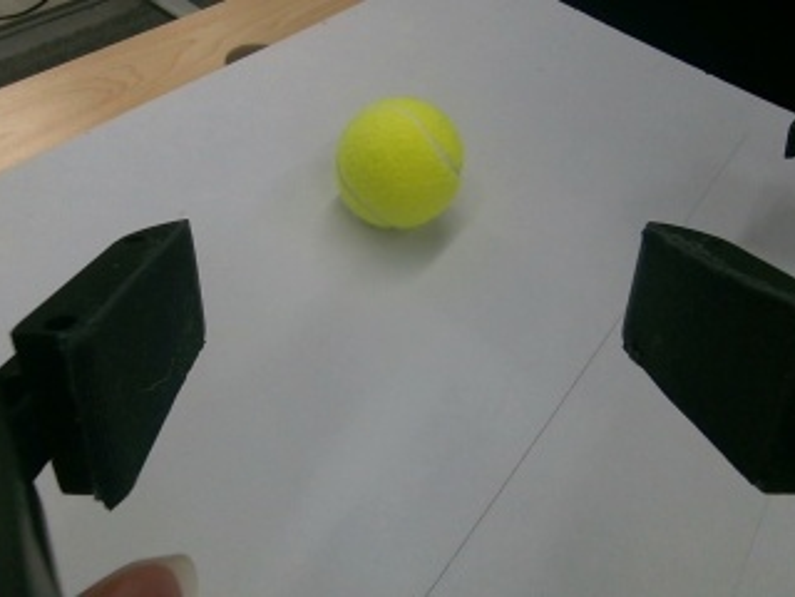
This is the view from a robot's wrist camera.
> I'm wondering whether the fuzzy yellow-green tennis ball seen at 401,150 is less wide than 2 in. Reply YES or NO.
NO
